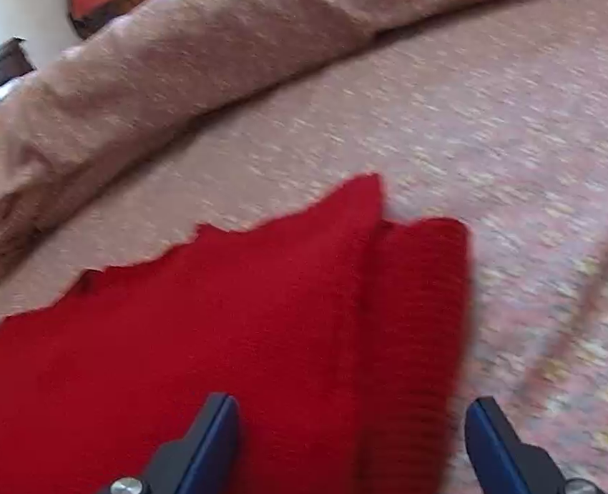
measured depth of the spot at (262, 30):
39.5 cm.
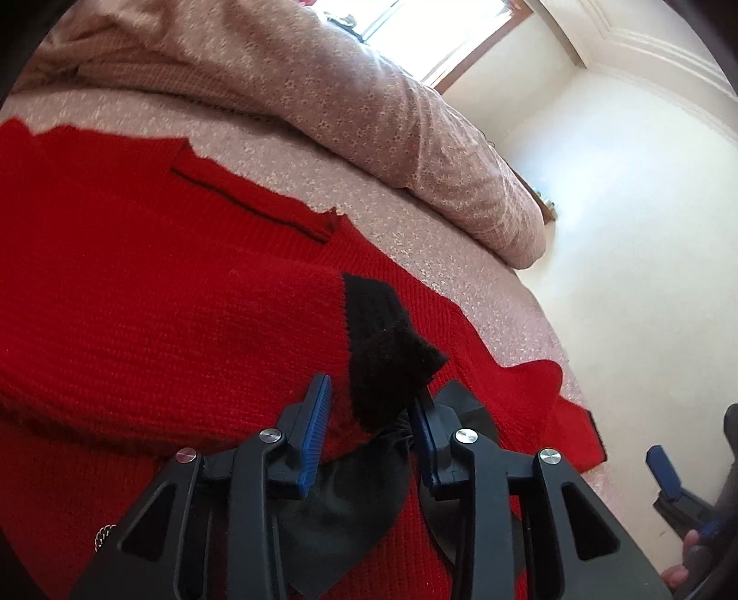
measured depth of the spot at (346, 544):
7.5 cm.
